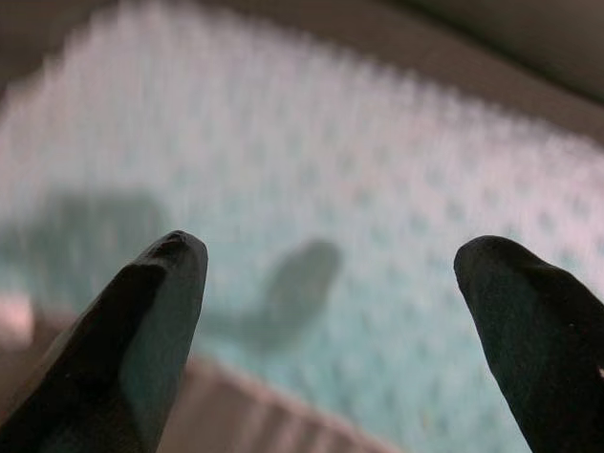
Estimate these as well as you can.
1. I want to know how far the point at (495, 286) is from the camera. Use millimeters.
The depth is 87 millimeters.
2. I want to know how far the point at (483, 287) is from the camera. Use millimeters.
The depth is 93 millimeters.
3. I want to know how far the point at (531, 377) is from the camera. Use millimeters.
The depth is 76 millimeters.
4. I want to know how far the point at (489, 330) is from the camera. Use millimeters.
The depth is 91 millimeters.
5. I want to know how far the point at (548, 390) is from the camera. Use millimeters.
The depth is 72 millimeters.
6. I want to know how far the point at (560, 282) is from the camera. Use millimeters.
The depth is 74 millimeters.
